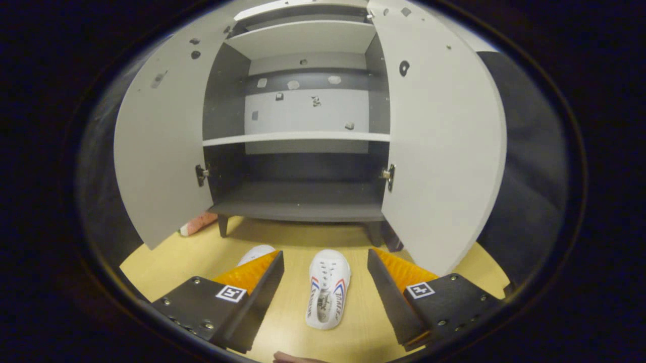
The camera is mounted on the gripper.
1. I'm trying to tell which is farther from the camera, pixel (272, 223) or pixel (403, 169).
Pixel (272, 223).
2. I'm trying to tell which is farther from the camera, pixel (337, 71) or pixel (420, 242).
Pixel (337, 71).
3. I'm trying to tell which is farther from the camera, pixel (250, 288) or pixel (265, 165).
Pixel (265, 165).
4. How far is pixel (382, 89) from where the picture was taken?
37.1 cm.
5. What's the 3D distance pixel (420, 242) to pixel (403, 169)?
14.9 cm.
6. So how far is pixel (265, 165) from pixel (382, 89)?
53.1 cm.
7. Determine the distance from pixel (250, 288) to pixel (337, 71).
75.2 cm.
